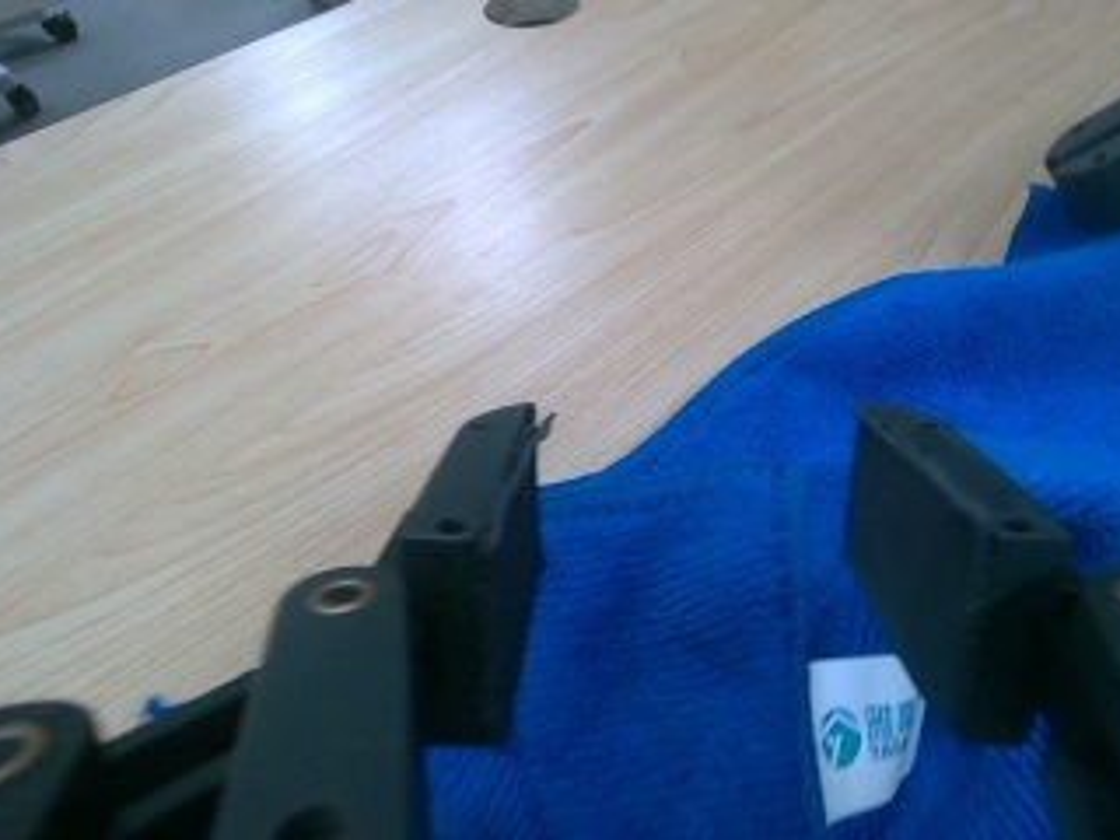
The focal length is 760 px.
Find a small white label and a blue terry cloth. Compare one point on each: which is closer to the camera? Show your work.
Small white label: pixel (866, 698), depth ≈ 14.9 cm
Blue terry cloth: pixel (1062, 351), depth ≈ 19.8 cm
Comparison: 14.9 < 19.8
Closer: small white label
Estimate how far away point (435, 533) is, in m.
0.07
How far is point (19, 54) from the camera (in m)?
1.71
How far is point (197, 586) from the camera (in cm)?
18.5
